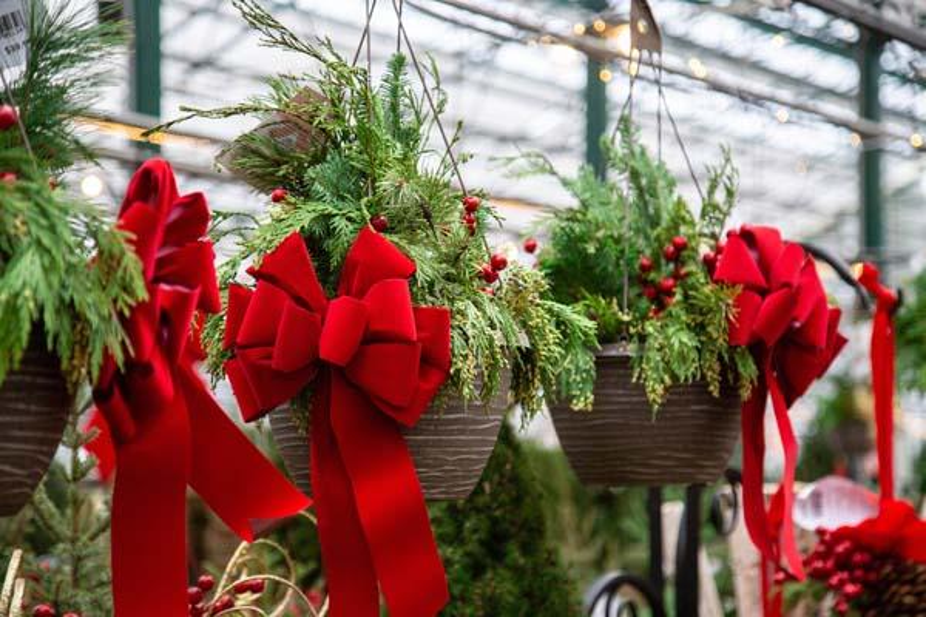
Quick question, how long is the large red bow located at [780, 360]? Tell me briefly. 0.45 m.
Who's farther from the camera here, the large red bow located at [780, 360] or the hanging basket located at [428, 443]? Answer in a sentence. That's the large red bow.
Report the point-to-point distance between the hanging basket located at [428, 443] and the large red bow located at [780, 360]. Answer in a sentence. The distance is about 0.64 m.
